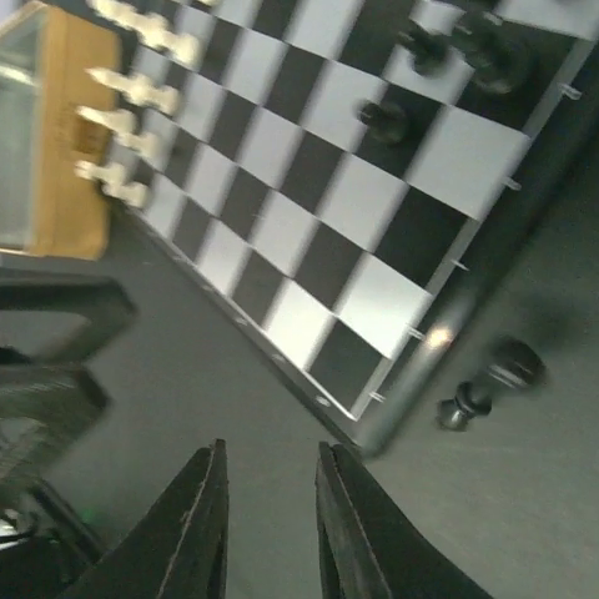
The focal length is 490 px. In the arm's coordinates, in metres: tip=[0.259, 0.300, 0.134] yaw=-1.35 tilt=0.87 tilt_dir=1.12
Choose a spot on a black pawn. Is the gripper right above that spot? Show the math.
Black pawn: pixel (427, 46)
Spot straight below the gripper: (479, 400)
Gap right in the picture ≈ -0.008 m
Gap up in the picture ≈ 0.128 m
Picture right, in the arm's axes = (cos(yaw), sin(yaw)) = (cos(-1.35), sin(-1.35)) = (0.219, -0.976)
Picture up, in the arm's axes = (-sin(yaw), cos(yaw)) = (0.976, 0.219)
Move = gap right * picture right + gap up * picture up = -0.008 * (0.219, -0.976) + 0.128 * (0.976, 0.219) = (0.123, 0.036) m
New position = tip + move = (0.259, 0.300) + (0.123, 0.036) = (0.382, 0.336) m
Length of the move = sqrt(0.123^2 + 0.036^2) = 0.128 m
Lined up (within 0.02 m)? 0.128 >= 0.02, so no
